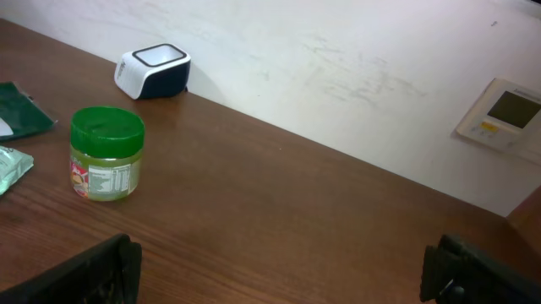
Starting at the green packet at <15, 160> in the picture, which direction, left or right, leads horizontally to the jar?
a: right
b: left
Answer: a
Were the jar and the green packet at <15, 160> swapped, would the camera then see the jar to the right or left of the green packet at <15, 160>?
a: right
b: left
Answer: b
